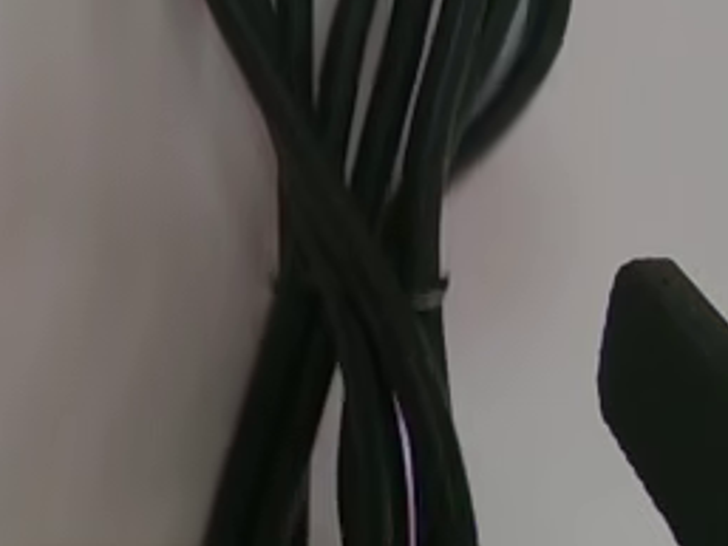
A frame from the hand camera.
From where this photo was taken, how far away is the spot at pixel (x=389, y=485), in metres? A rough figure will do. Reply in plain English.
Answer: The z-distance from the camera to the spot at pixel (x=389, y=485) is 0.18 metres.
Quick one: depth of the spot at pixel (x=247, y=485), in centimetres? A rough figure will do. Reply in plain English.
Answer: In camera coordinates, the spot at pixel (x=247, y=485) has a depth of 19 centimetres.
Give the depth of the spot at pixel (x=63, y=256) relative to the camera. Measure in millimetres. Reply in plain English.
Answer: In camera coordinates, the spot at pixel (x=63, y=256) has a depth of 191 millimetres.
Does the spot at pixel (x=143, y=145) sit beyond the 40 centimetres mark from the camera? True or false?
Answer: false
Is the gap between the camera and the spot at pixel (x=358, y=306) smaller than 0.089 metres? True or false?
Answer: false
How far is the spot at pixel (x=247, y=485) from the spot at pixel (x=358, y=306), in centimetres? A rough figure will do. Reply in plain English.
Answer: Straight-line distance, the spot at pixel (x=247, y=485) to the spot at pixel (x=358, y=306): 3 centimetres.
